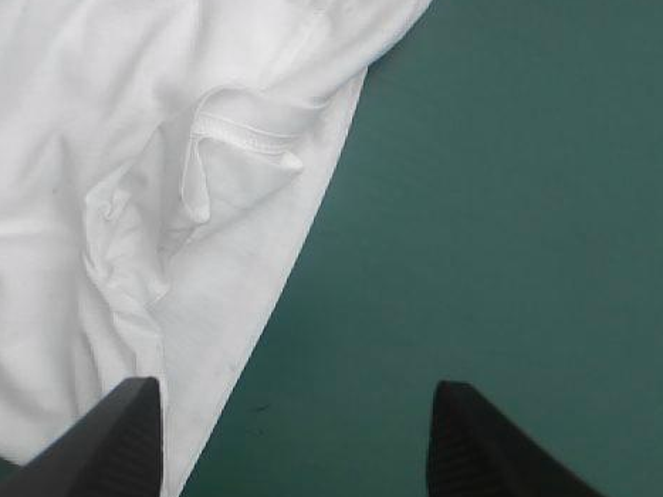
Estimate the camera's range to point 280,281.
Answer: 29.7 cm
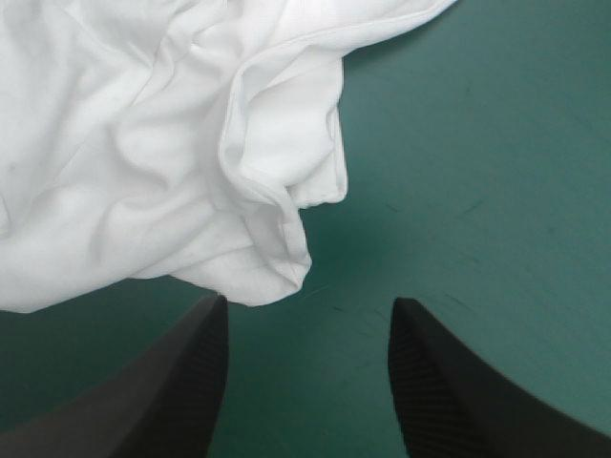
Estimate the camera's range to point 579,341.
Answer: 22.2 cm
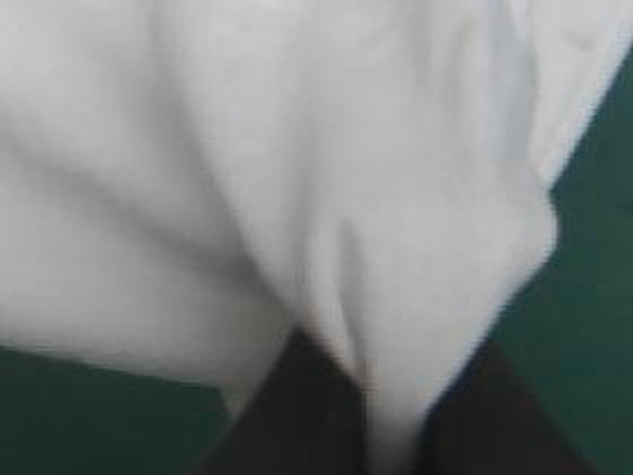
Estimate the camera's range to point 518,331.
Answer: 24.6 cm
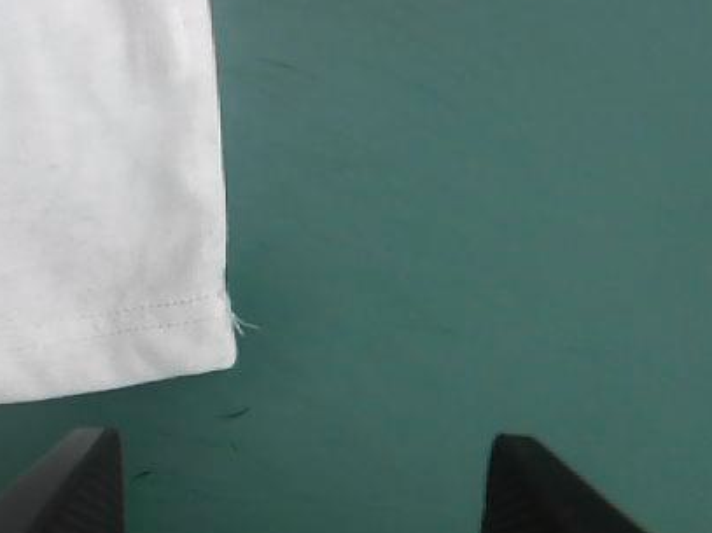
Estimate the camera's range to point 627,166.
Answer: 27.7 cm
